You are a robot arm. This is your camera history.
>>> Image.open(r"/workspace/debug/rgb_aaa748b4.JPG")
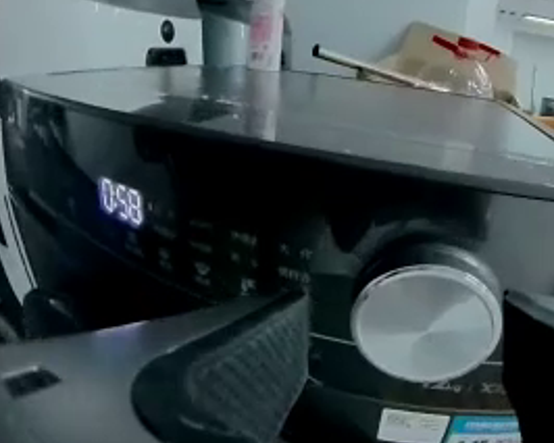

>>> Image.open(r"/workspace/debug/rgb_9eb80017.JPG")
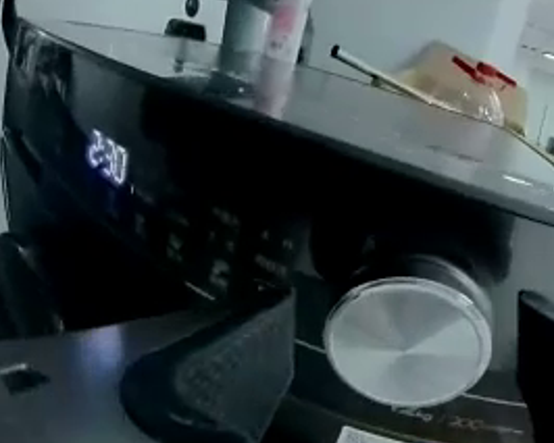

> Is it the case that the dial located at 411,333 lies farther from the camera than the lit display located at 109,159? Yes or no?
No
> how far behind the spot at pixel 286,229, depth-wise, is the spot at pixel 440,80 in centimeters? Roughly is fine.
93 centimetres
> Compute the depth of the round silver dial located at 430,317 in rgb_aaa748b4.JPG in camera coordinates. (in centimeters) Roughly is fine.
12 centimetres
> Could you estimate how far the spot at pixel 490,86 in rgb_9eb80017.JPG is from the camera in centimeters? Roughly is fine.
66 centimetres
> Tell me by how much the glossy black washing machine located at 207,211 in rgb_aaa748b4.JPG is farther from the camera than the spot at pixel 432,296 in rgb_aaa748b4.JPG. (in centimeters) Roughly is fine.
5 centimetres
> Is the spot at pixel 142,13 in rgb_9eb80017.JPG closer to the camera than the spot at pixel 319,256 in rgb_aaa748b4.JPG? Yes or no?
No
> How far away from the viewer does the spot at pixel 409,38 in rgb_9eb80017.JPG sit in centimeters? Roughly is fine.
125 centimetres
